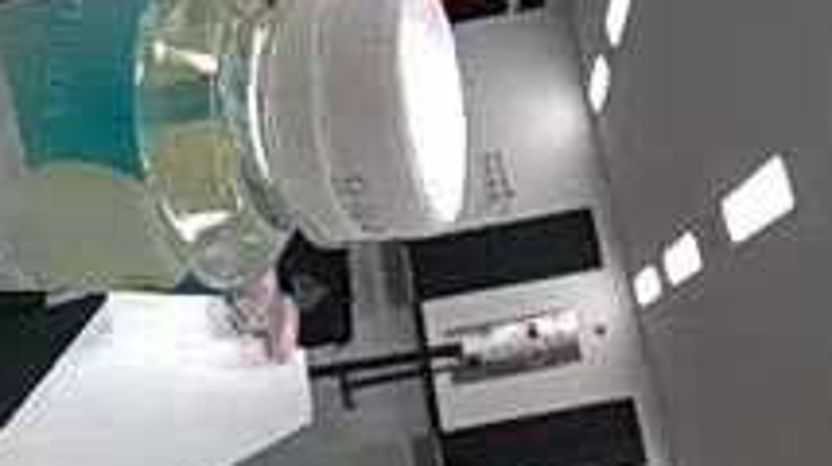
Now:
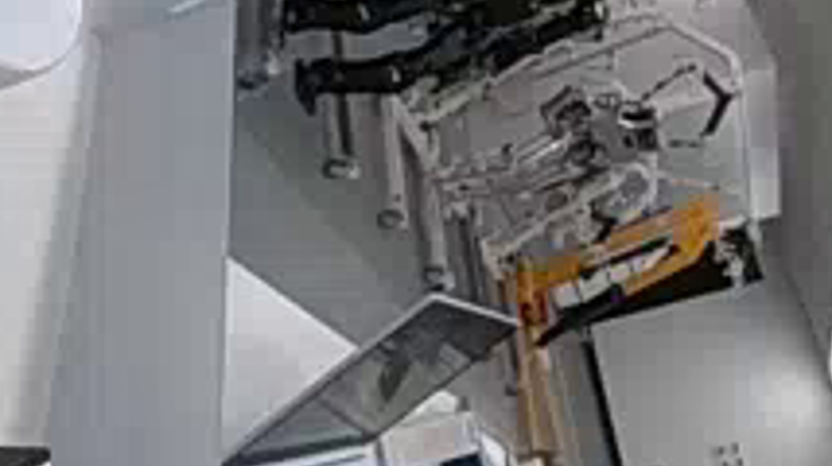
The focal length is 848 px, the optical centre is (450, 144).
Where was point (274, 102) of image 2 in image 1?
out of view
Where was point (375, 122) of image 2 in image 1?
out of view
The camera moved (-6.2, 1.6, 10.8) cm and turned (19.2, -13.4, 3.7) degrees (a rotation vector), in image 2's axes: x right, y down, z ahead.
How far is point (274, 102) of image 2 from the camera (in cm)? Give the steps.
Same point in image 1: out of view, so can't triangulate
Depth by eye: about 316.4 cm
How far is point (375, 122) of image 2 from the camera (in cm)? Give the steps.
Same point in image 1: out of view, so can't triangulate
Depth by eye: about 416.9 cm
